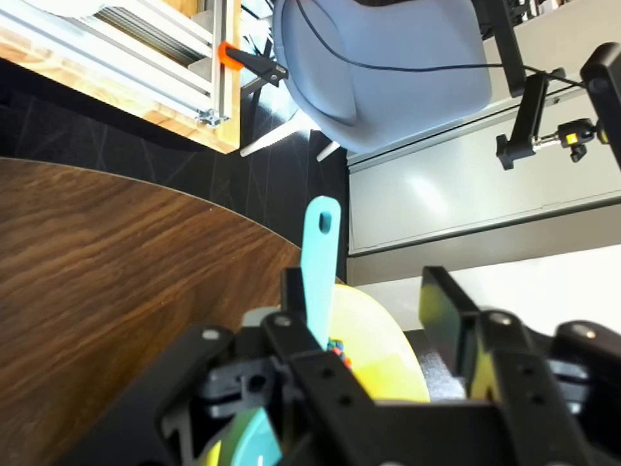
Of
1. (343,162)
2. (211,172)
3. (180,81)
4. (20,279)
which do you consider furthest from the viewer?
(343,162)

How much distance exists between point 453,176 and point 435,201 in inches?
5.19

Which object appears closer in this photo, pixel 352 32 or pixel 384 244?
pixel 352 32

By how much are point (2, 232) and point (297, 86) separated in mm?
1409

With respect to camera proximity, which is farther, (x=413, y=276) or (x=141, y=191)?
(x=413, y=276)

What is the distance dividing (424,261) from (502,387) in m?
2.080

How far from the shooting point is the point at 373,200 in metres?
2.357

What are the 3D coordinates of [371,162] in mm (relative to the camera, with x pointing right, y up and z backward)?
(306, 358, -2427)

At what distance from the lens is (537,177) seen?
1.925 meters

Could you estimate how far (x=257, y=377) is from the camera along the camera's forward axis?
0.117 m

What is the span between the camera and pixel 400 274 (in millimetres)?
2171

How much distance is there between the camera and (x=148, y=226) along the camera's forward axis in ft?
0.766

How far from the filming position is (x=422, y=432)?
0.285ft

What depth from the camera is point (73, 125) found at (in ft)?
4.196

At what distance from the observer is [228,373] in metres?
0.112

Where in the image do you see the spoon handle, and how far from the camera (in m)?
[320,259], 0.215 m

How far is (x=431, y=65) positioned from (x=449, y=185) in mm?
576

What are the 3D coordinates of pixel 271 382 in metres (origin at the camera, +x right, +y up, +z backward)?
(-0.010, -0.038, -0.119)
